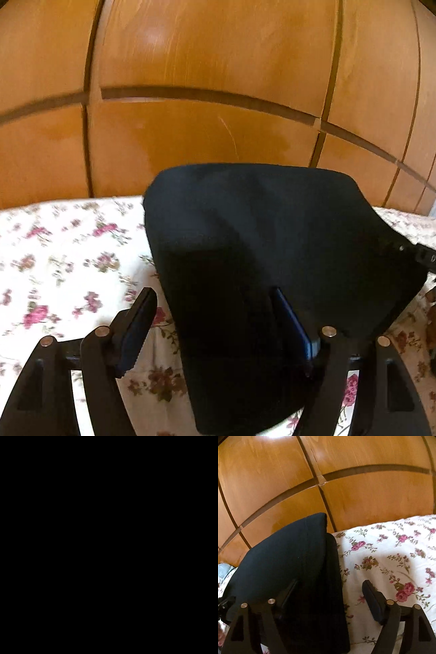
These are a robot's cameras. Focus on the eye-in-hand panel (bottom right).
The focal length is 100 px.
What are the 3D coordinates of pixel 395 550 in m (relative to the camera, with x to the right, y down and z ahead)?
(0.126, 0.009, 0.160)

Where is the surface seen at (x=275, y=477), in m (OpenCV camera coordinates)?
(-0.158, -0.208, 0.236)

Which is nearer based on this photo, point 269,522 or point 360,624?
point 360,624

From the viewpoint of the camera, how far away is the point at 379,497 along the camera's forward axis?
9.83 inches

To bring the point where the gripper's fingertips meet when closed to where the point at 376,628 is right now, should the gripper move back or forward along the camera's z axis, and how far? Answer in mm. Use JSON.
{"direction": "back", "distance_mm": 53}

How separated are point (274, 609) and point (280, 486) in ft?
1.036

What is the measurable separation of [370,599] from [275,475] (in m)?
0.365

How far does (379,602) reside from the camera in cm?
7.0

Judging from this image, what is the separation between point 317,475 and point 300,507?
0.358 feet

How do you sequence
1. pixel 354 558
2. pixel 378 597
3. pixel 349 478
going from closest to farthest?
pixel 378 597 < pixel 354 558 < pixel 349 478

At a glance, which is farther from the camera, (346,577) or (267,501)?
(267,501)

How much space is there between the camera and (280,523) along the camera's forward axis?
0.330 metres

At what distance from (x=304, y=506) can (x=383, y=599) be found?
30.0 centimetres

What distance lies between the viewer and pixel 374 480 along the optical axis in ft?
0.729

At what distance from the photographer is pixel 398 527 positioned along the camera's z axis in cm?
21.4

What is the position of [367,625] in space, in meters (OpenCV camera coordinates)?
(0.044, 0.087, 0.080)

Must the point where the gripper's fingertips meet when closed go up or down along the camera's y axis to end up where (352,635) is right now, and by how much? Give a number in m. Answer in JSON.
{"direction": "down", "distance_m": 0.051}

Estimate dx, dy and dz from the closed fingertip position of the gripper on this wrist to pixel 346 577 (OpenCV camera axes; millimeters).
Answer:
(24, 4, 28)

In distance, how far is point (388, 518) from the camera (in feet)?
0.921

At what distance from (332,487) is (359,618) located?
29.3 centimetres

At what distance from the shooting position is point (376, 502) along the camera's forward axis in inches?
10.22

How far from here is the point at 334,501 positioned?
0.276m

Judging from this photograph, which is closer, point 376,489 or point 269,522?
point 376,489

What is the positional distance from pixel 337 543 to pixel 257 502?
1.039ft

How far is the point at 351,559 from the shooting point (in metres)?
0.185

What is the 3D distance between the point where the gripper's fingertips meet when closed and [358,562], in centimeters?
6.8

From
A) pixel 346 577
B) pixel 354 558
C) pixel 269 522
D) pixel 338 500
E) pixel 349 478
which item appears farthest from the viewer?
pixel 269 522
